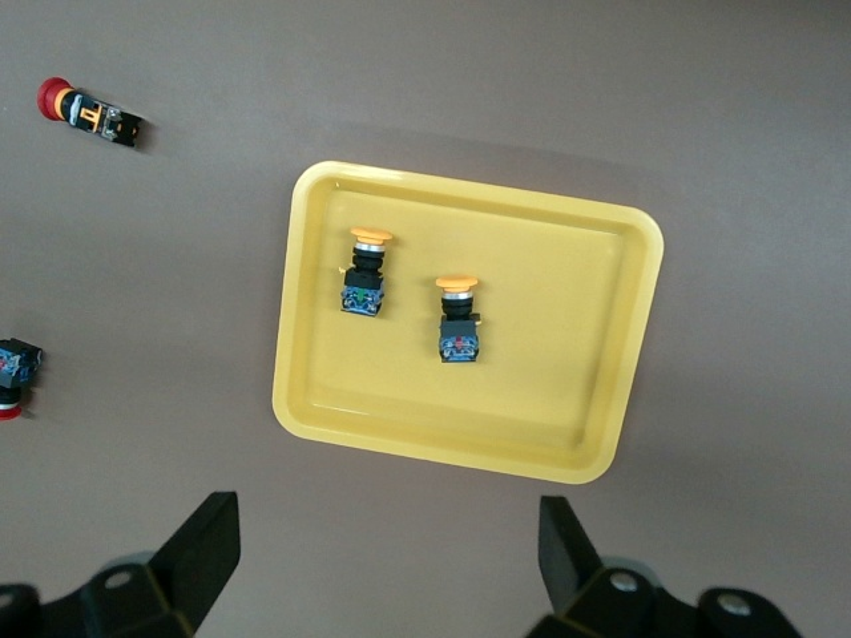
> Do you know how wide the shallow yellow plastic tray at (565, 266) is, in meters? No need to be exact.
about 0.33 m
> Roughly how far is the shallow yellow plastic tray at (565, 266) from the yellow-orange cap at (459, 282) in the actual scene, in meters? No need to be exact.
about 0.10 m
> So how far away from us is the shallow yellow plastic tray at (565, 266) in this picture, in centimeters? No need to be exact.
about 48 cm
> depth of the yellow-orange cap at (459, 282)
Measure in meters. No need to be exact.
about 0.46 m
